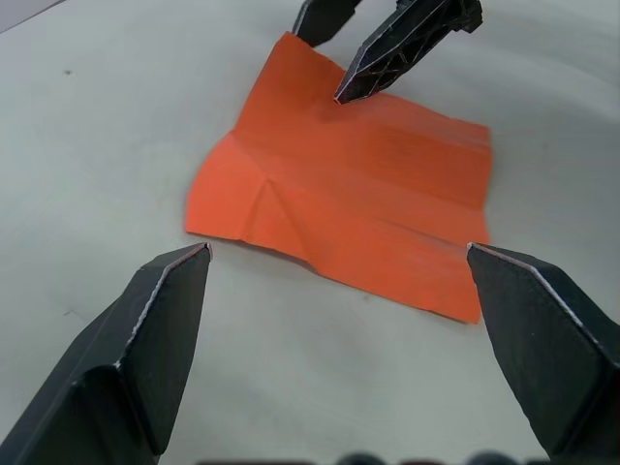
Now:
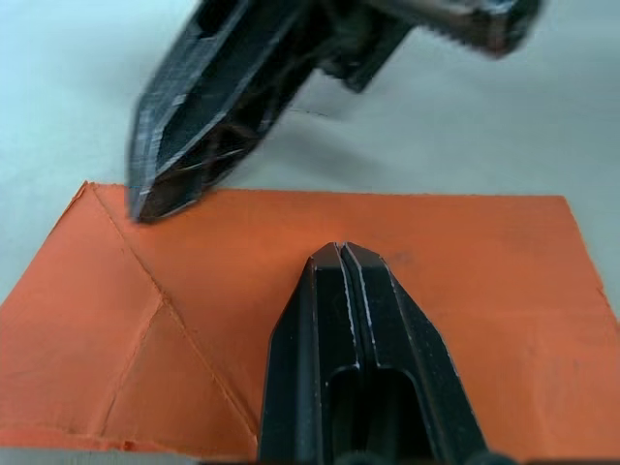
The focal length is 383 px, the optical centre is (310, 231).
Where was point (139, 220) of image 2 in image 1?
moved
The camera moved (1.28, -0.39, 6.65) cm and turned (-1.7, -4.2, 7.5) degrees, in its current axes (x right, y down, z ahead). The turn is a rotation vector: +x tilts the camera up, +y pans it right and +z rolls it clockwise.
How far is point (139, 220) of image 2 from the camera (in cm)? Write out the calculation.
Same point in image 1: it moved, so can't triangulate
Estimated depth ≈ 10.1 cm
